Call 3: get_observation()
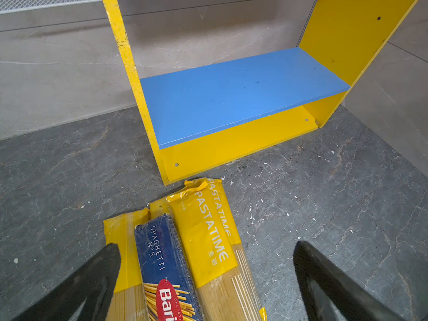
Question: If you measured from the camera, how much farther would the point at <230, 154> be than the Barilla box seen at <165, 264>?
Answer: The range offset of the point at <230, 154> beyond the Barilla box seen at <165, 264> is 0.187 m.

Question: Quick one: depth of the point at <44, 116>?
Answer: The camera's distance to the point at <44, 116> comes out to 0.499 m.

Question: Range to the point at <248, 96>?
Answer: The point at <248, 96> sits 0.408 m from the camera.

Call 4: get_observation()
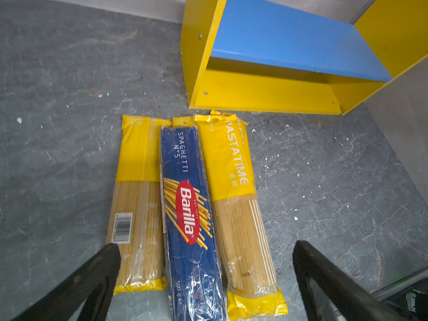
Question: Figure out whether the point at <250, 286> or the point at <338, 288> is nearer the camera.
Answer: The point at <338, 288> and the point at <250, 286> differ in depth, and the closer of them is the point at <338, 288>.

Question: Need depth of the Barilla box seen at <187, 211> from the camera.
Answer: From where the picture was taken, the Barilla box seen at <187, 211> is about 0.260 m away.

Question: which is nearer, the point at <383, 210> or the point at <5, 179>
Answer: Of the point at <383, 210> and the point at <5, 179>, the camera is closer to the point at <5, 179>.

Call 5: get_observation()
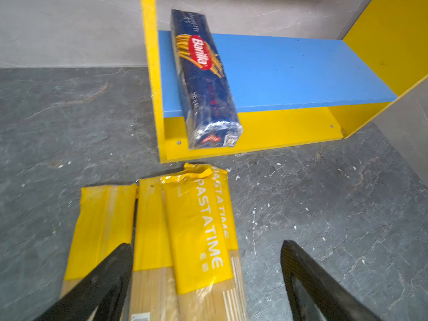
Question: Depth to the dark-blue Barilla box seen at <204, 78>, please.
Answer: Seen from the camera, the dark-blue Barilla box seen at <204, 78> lies at a depth of 0.232 m.

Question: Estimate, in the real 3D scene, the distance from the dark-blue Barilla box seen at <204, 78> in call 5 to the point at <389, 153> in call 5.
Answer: The point at <389, 153> in call 5 lies at a distance from the dark-blue Barilla box seen at <204, 78> in call 5 of about 0.588 m.

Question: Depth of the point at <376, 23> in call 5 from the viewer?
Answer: Seen from the camera, the point at <376, 23> in call 5 lies at a depth of 0.405 m.

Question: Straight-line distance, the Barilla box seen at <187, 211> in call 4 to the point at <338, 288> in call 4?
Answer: In the real scene, the Barilla box seen at <187, 211> in call 4 and the point at <338, 288> in call 4 are separated by 0.210 m, point to point.

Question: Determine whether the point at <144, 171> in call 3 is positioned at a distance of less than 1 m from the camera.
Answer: yes

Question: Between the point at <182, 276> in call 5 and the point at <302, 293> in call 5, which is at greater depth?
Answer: Between the point at <182, 276> in call 5 and the point at <302, 293> in call 5, the one lying at greater depth is the point at <182, 276> in call 5.

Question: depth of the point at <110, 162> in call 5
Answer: The camera's distance to the point at <110, 162> in call 5 comes out to 0.348 m.

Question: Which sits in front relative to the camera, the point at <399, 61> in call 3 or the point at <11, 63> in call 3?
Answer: Looking at the point at <399, 61> in call 3 and the point at <11, 63> in call 3, the camera sits closer to the point at <11, 63> in call 3.

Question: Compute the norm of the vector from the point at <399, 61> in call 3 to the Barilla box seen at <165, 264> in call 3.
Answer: The real-world distance between the point at <399, 61> in call 3 and the Barilla box seen at <165, 264> in call 3 is approximately 0.776 m.

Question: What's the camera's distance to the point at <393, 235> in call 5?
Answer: The distance between the lens and the point at <393, 235> in call 5 is 0.401 m.

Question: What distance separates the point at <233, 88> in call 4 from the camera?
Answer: Looking through the camera, the point at <233, 88> in call 4 is about 0.460 m away.

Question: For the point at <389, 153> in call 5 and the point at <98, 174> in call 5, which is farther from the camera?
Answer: When the point at <389, 153> in call 5 and the point at <98, 174> in call 5 are compared by camera distance, the farther is the point at <389, 153> in call 5.

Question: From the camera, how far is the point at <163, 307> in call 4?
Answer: The distance between the lens and the point at <163, 307> in call 4 is 0.261 m.

